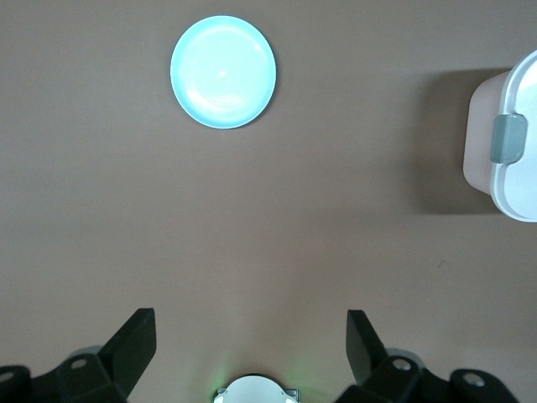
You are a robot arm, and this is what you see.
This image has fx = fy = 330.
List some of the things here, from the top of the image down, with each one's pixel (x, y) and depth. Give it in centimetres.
light blue plate: [223, 70]; 57.3 cm
white plastic food container: [500, 159]; 44.1 cm

